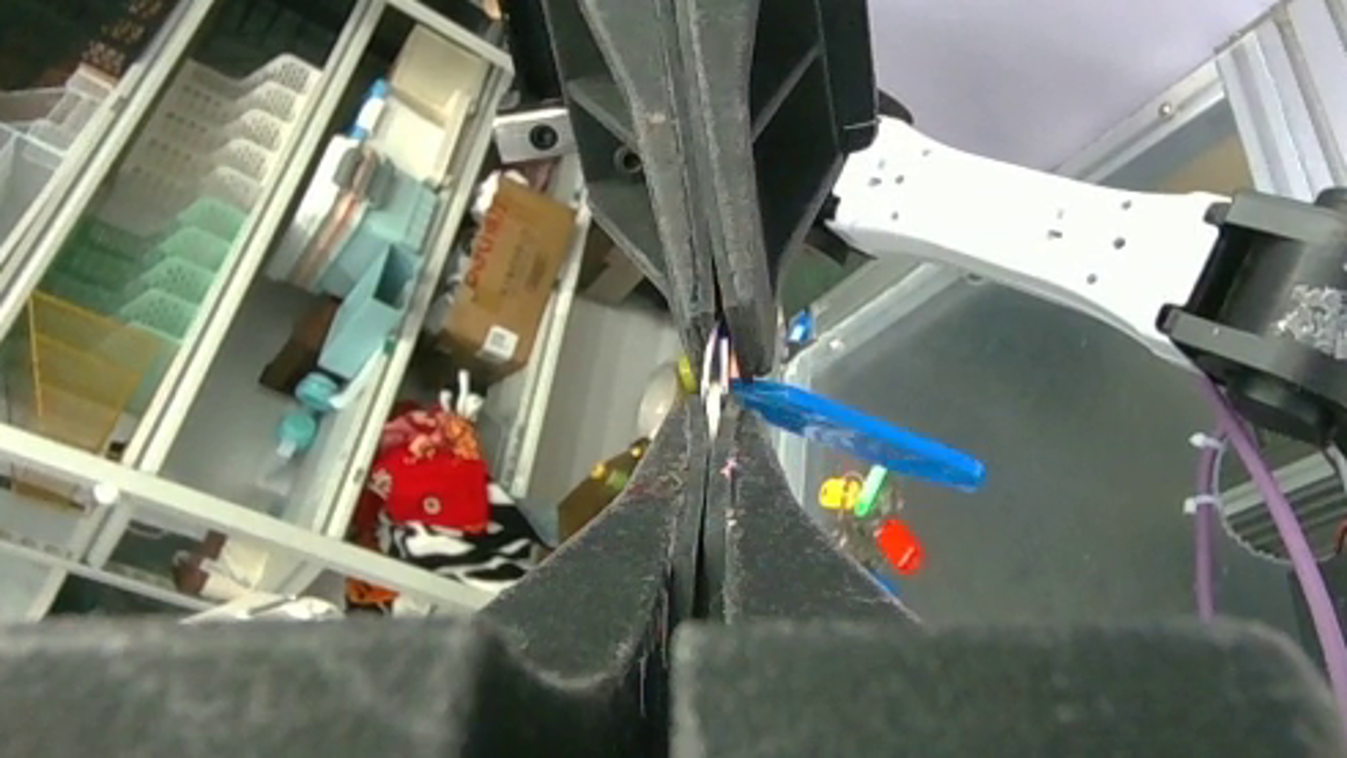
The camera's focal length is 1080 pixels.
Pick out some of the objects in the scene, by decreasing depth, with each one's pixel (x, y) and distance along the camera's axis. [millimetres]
- white plastic basket: [291, 72], 2411 mm
- white plastic basket: [198, 88], 2333 mm
- white plastic basket: [193, 129], 2268 mm
- cardboard box: [491, 327], 2262 mm
- white plastic basket: [165, 157], 2199 mm
- white plastic basket: [146, 198], 2123 mm
- green plastic basket: [201, 247], 2018 mm
- yellow plastic bin: [72, 373], 1773 mm

